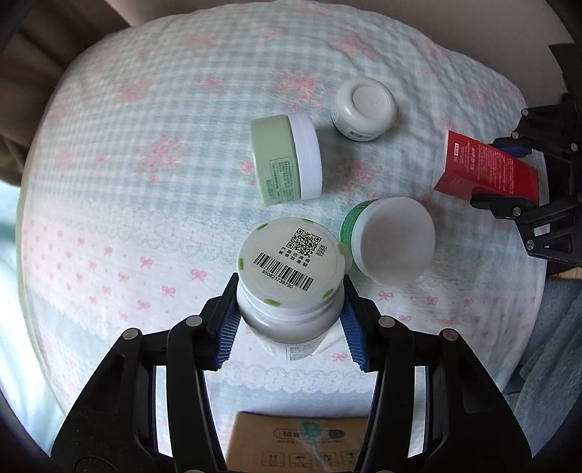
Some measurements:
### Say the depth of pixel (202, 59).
Approx. 22.2 centimeters

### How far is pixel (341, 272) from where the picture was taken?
Approx. 7.3 centimeters

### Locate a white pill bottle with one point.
(291, 280)

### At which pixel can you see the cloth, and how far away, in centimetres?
(153, 204), 21.3 centimeters

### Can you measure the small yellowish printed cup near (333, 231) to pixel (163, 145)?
I can't see the small yellowish printed cup here.

